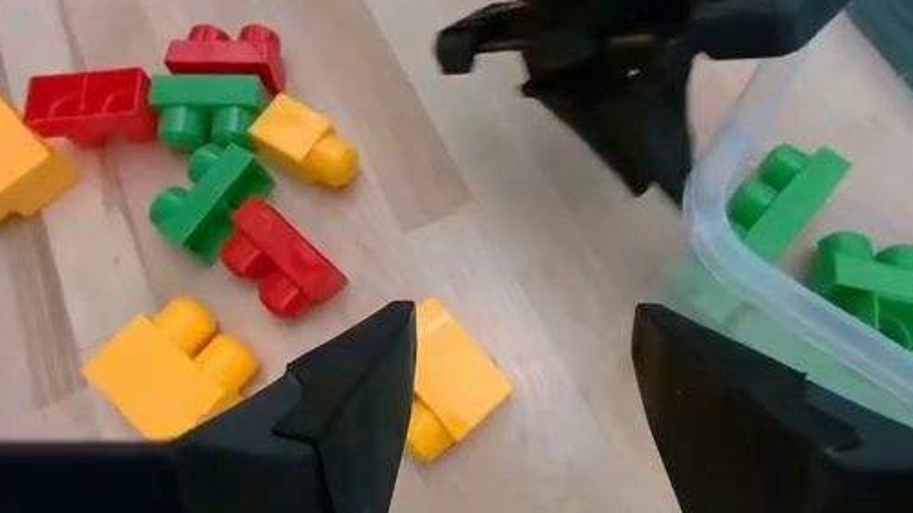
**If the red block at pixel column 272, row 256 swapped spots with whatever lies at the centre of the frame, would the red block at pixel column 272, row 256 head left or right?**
Right.

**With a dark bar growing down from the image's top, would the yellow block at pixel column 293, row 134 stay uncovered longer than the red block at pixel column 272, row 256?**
No.

